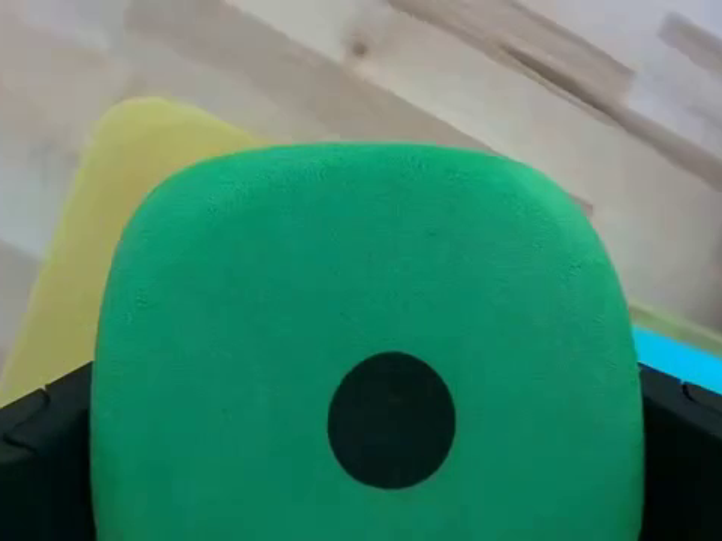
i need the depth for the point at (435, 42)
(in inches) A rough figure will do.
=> 8 in
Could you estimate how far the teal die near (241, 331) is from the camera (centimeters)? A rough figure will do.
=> 6 cm
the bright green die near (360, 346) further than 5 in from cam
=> no
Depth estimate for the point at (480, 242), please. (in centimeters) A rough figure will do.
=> 6 cm
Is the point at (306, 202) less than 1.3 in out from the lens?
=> no
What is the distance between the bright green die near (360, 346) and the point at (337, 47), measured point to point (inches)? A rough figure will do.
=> 7 in
